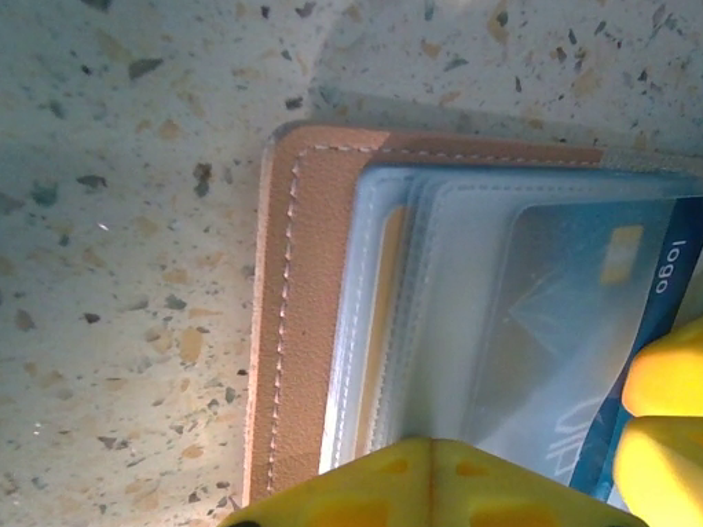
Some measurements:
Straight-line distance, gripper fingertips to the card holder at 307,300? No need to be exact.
~4 centimetres.

